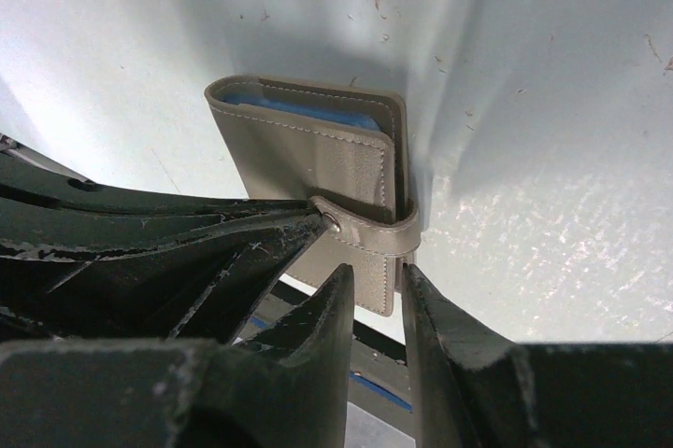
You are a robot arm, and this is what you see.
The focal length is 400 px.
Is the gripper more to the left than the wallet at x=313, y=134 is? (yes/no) no
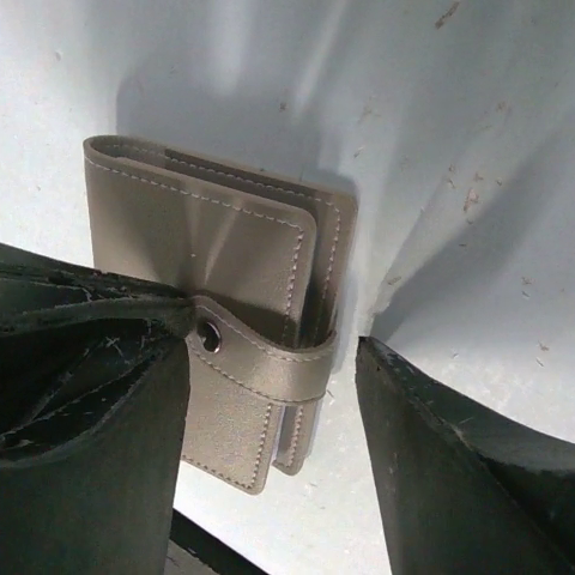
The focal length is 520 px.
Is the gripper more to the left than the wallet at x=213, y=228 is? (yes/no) no
